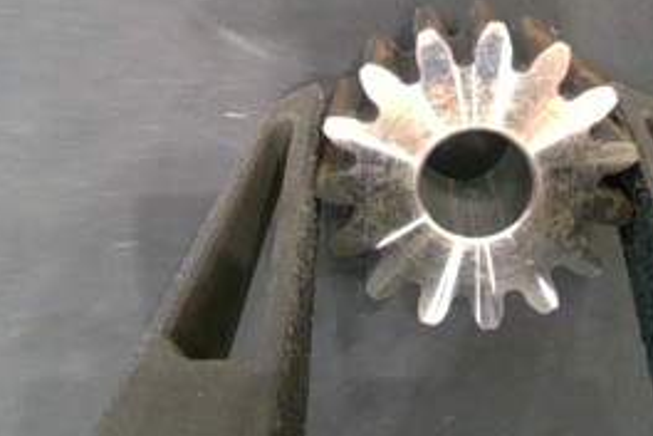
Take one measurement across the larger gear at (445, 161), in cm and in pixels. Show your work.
Physical size ~ 3.8 cm
Endpoints: (331, 111), (589, 225)
Apparent size = sqrt((589 - 331)**2 + (225 - 111)**2) = 282 px
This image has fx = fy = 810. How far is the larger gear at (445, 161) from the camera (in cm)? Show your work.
Depth = focal length * physical size / apparent size = 810 * 3.8 / 282 = 10.9 cm
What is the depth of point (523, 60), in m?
0.107
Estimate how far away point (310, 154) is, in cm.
10.5
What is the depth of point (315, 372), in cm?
14.6
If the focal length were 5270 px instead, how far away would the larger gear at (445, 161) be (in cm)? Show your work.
Depth = focal length * physical size / apparent size = 5270 * 3.8 / 282 = 71.0 cm
